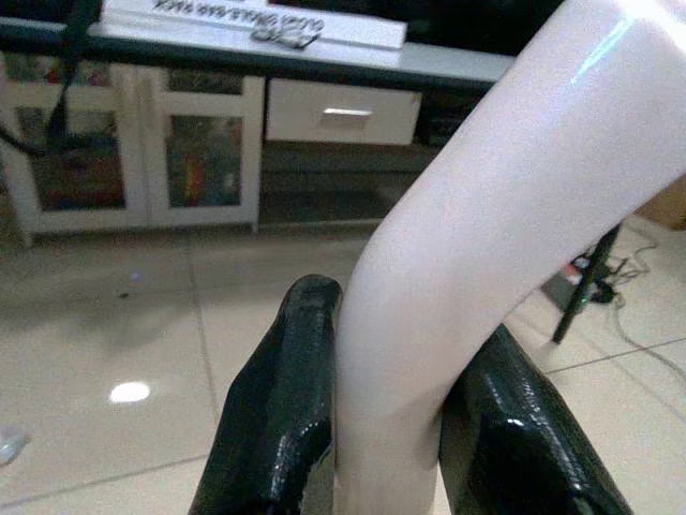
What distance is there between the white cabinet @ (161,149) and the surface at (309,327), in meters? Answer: 1.208 meters
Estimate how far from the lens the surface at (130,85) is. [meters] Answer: 1.045 meters
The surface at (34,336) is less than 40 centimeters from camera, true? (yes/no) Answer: no
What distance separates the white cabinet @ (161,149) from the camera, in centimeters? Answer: 114.5 centimeters
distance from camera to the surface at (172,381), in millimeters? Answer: 861 millimeters
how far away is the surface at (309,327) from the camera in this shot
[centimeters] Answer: 7.1 centimeters
